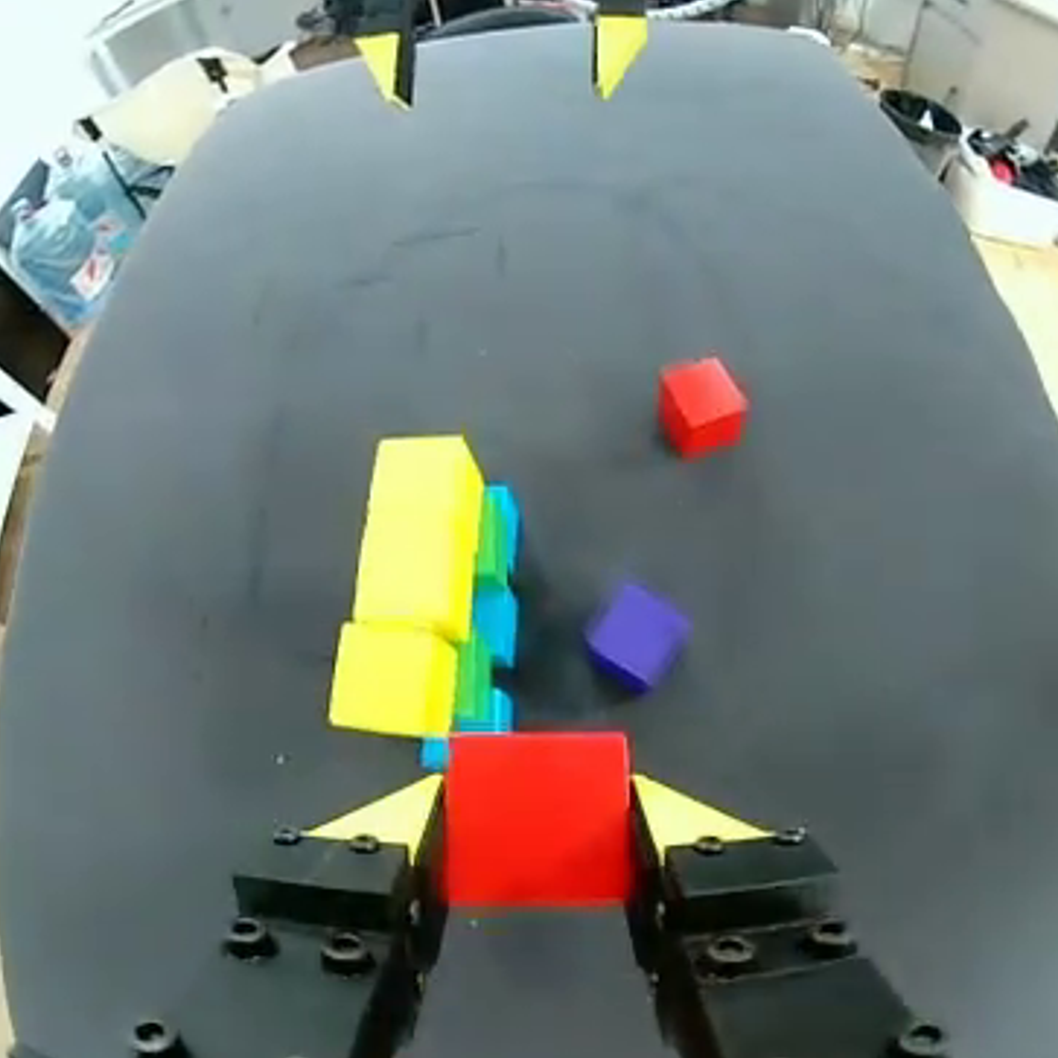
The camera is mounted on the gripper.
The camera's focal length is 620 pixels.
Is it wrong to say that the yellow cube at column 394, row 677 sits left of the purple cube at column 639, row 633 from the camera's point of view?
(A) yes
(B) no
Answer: (B)
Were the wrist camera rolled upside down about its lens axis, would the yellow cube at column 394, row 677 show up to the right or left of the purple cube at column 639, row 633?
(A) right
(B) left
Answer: (A)
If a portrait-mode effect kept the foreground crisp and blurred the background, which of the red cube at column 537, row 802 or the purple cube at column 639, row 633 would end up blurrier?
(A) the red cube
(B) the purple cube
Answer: (B)
